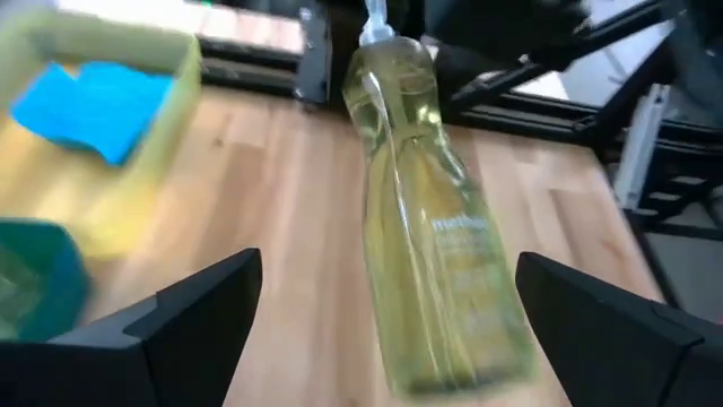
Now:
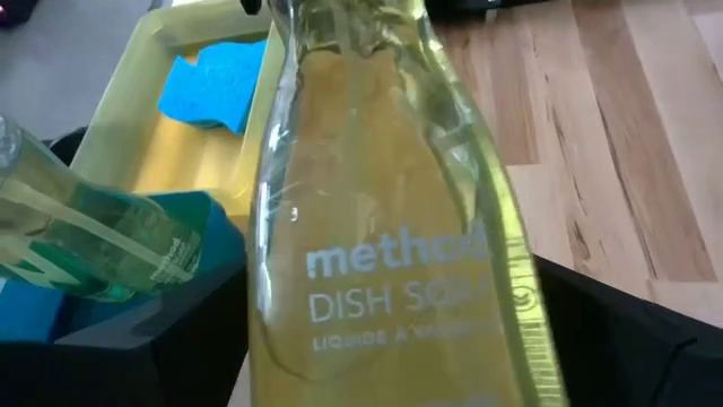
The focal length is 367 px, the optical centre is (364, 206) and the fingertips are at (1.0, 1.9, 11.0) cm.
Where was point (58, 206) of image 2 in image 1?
out of view
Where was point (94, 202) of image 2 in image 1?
out of view
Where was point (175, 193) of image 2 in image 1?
[14, 220]
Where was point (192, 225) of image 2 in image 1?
[30, 262]
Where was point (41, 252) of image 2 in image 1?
out of view
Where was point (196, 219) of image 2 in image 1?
[35, 256]
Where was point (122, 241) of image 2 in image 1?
out of view
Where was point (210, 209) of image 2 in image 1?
[62, 248]
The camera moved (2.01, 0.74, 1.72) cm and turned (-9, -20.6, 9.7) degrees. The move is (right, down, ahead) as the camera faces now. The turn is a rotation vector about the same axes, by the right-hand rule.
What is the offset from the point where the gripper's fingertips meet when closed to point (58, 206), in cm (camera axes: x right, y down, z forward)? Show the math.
In image 1: out of view, so can't triangulate
Estimated depth ≈ 20.5 cm
Right of the camera ≈ -17.3 cm
Down from the camera ≈ 0.0 cm
Offset = (right, down, depth) - fingertips = (-17.3, 0.0, 20.5) - (1.0, 1.9, 11.0) = (-18.3, -1.9, 9.5) cm
Is that point where the fingertips would close? no
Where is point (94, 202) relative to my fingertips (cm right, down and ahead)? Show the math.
In image 1: out of view, so can't triangulate
Estimated depth ≈ 22.6 cm
Right of the camera ≈ -16.8 cm
Down from the camera ≈ -0.2 cm
Offset = (right, down, depth) - fingertips = (-16.8, -0.2, 22.6) - (1.0, 1.9, 11.0) = (-17.8, -2.1, 11.6) cm
Is that point where the fingertips would close? no
